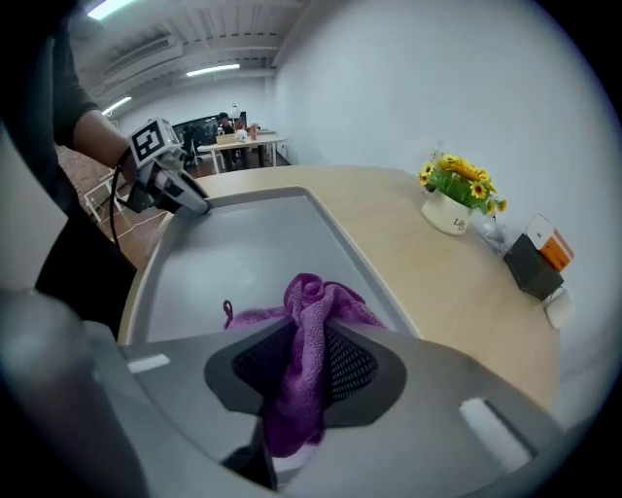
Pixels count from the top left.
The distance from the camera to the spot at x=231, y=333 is 0.068 m.
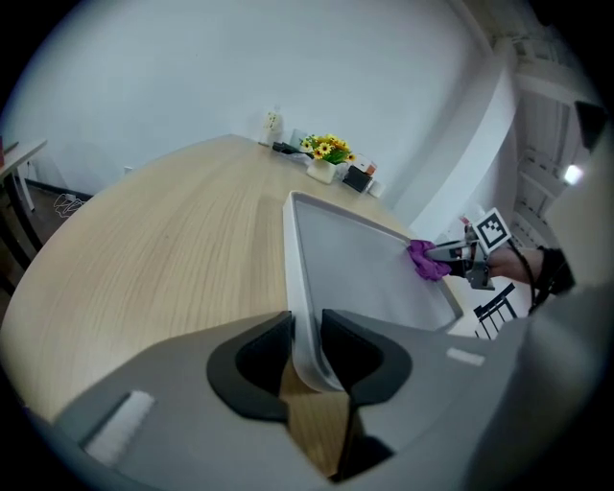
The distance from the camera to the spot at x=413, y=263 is 0.300 m.
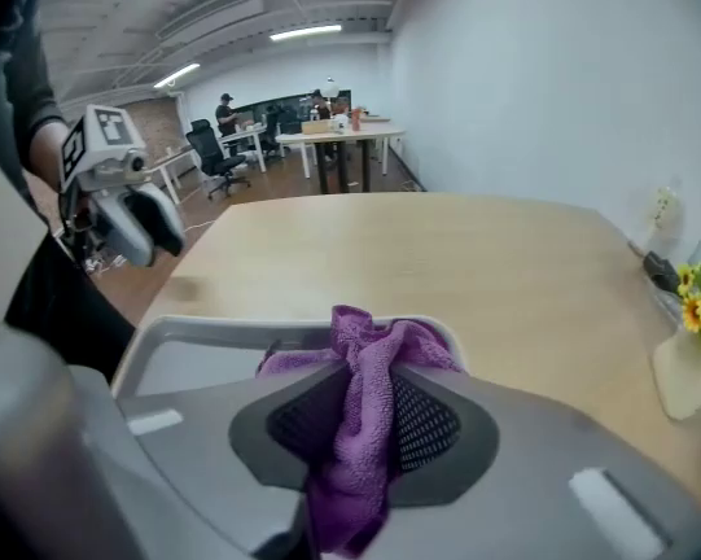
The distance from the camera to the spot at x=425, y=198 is 0.315 m.
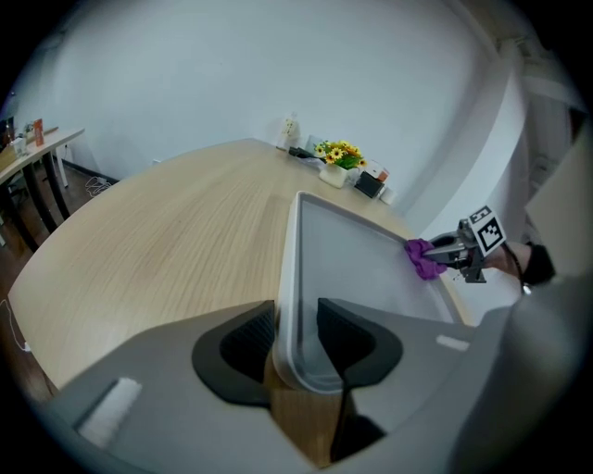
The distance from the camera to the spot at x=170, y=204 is 0.140 m.
